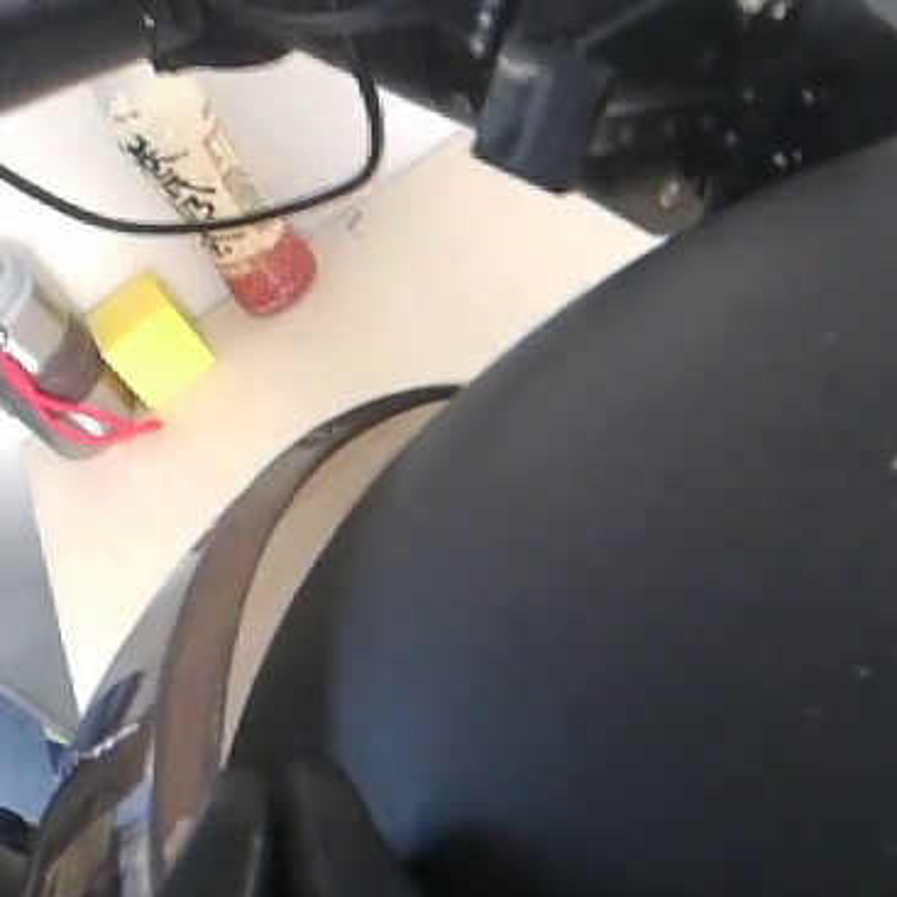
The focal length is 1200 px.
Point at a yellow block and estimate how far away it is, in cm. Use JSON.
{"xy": [150, 340], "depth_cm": 74.4}
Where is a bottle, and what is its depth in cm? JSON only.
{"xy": [172, 133], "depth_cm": 65.8}
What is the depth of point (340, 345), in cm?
72.3
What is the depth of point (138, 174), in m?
0.728
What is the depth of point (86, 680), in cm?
67.9
